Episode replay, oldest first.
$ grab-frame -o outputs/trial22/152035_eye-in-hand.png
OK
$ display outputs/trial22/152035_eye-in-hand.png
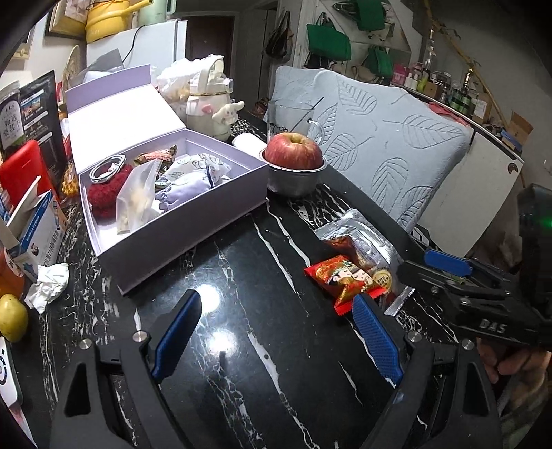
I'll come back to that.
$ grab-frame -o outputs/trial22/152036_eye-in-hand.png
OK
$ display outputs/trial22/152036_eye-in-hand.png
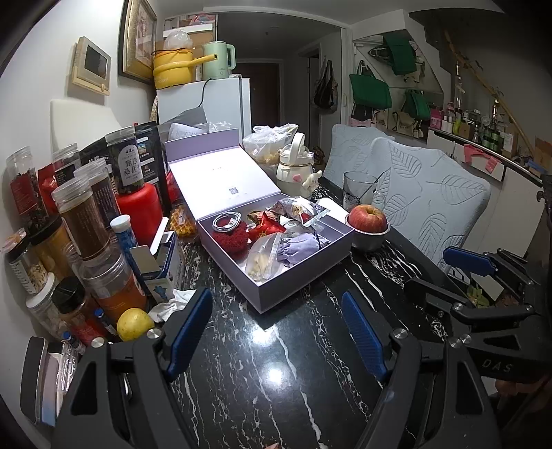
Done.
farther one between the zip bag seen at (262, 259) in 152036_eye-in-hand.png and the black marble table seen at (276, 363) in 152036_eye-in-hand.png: the zip bag
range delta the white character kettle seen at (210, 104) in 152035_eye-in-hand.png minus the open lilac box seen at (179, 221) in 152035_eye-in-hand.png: 14.6 centimeters
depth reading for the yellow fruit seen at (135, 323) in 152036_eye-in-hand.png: 21.5 centimeters
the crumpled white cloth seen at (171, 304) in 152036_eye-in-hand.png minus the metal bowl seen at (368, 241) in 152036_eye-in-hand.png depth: -9.8 centimeters
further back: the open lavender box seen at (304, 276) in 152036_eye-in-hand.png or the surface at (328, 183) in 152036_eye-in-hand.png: the surface at (328, 183) in 152036_eye-in-hand.png
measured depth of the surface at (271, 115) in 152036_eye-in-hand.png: 349.8 centimeters
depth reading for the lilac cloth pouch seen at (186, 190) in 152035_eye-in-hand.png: 21.7 centimeters
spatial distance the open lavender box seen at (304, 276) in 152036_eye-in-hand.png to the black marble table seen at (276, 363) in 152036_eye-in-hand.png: 14.0 centimeters
